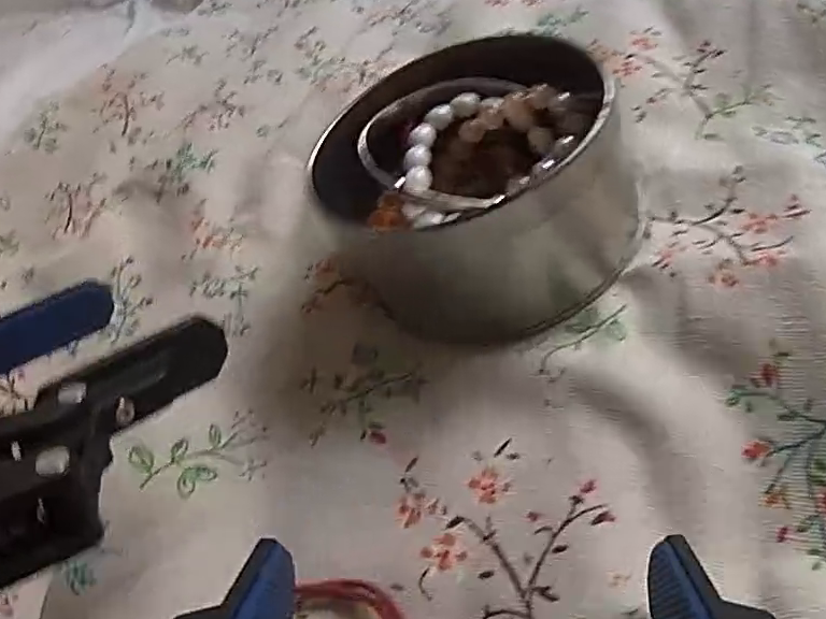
**Question:** Depth estimate for the round metal cup at 510,270, please. (in centimetres)
**Answer:** That's 17.4 cm.

**Question:** In the real world, how wide is the round metal cup at 510,270? (in centimetres)
**Answer:** Probably around 8.5 cm.

